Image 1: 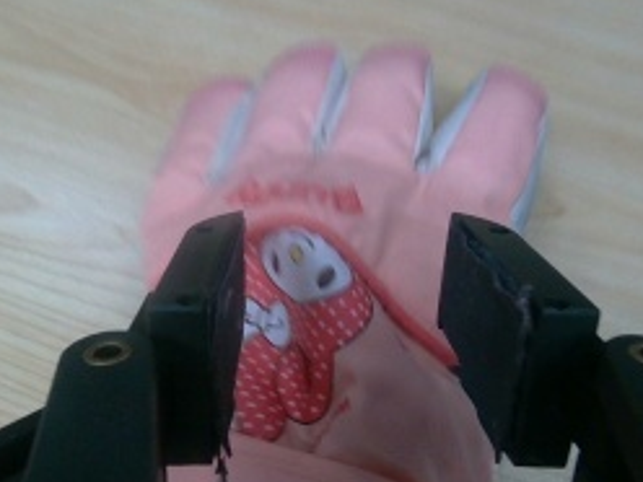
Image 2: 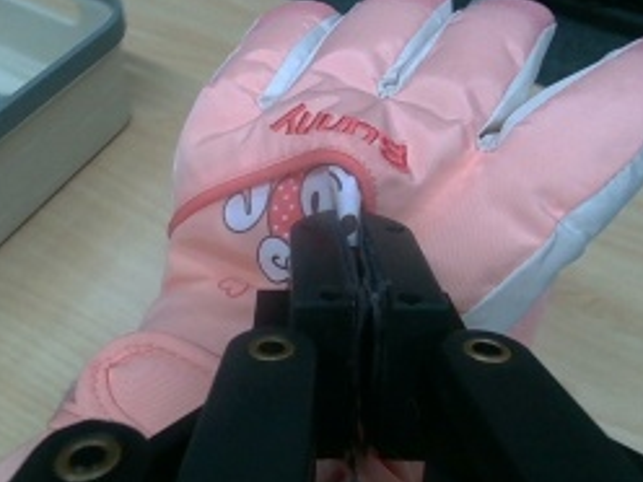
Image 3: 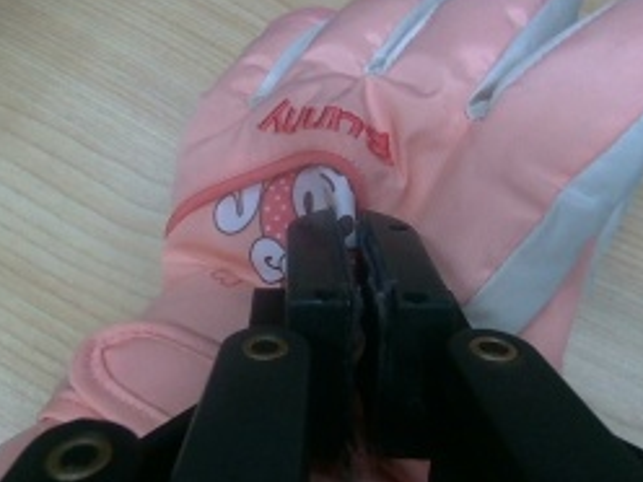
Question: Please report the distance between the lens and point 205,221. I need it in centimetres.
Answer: 13.5 cm

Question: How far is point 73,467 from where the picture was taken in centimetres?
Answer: 5.5 cm

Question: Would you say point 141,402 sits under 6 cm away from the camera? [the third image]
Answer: nope

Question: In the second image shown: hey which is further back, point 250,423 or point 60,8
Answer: point 60,8

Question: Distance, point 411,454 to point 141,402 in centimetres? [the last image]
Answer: 4.9 cm

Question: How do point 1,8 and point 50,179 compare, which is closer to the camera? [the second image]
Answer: point 50,179

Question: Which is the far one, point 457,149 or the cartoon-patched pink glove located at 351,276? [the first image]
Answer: point 457,149

